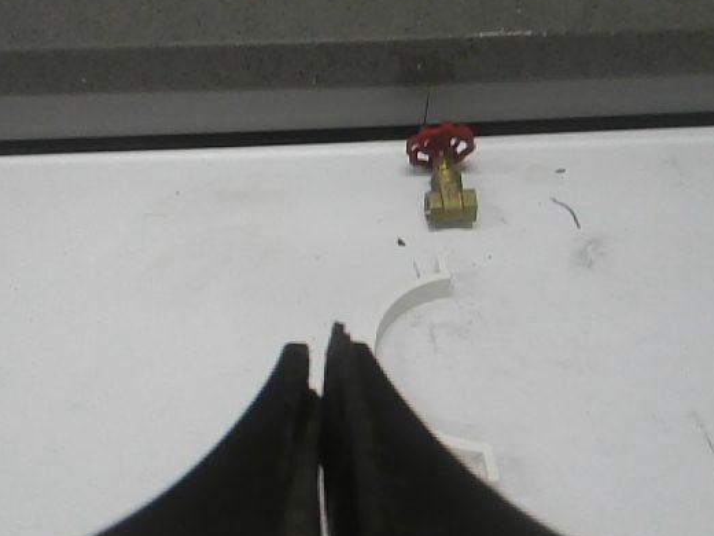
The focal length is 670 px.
depth check: the surface at (x=323, y=168) vs the surface at (x=328, y=421), which is farther
surface at (x=323, y=168)
Which is at a greater distance from the camera, the surface at (x=131, y=362) or the surface at (x=350, y=369)?
surface at (x=131, y=362)
Please tell me the depth of the surface at (x=133, y=4) as seen from the camera. (in centimetres) Number only.
49.3
The surface at (x=147, y=470) is how far from the surface at (x=430, y=96), in centimetres? Number only.
33.5
depth from camera for the surface at (x=430, y=96)
(in centimetres) Number only.
52.2
At what distance from the camera does the surface at (x=147, y=470) appear, in centimetres? Number only.
36.2
